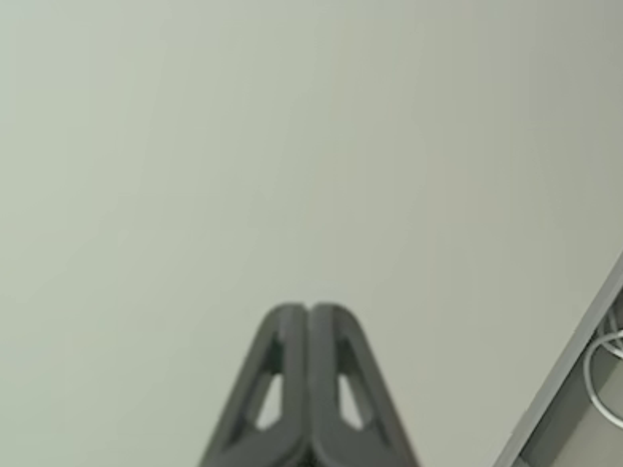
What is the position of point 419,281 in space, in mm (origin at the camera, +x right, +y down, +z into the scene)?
(112, 51, 811)

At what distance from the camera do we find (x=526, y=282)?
818 mm

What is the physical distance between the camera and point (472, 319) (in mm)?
833

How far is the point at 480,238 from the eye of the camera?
2.604ft

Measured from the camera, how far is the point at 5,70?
69.9 centimetres

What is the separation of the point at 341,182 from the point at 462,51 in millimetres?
163

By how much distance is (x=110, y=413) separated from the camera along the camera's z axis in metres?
0.864

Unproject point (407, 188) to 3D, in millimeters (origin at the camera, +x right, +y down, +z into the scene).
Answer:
(92, -42, 767)

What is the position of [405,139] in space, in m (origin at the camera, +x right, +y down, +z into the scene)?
(0.088, -0.088, 0.746)

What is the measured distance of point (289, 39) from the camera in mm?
702

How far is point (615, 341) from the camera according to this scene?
902 millimetres

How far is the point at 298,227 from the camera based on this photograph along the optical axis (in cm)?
77.9

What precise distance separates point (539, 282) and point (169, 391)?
416mm

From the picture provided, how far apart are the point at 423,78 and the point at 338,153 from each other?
0.340 ft

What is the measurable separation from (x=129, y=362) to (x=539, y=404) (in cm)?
46.2

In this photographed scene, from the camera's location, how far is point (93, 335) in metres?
0.819
